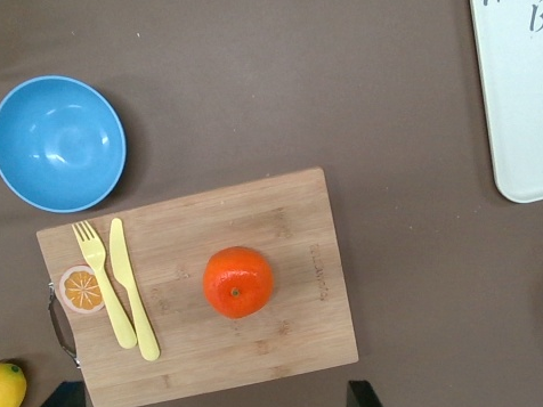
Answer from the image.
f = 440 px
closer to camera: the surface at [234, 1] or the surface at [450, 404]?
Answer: The surface at [234, 1].
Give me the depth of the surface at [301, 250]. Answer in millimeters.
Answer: 501 mm.
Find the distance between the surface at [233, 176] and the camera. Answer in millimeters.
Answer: 498 mm.
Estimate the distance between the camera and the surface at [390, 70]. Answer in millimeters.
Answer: 490 mm.
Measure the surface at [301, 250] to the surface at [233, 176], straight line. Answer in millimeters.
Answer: 114 mm.
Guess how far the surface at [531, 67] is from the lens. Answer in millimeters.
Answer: 495 mm.
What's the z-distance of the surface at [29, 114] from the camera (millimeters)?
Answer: 445 mm.
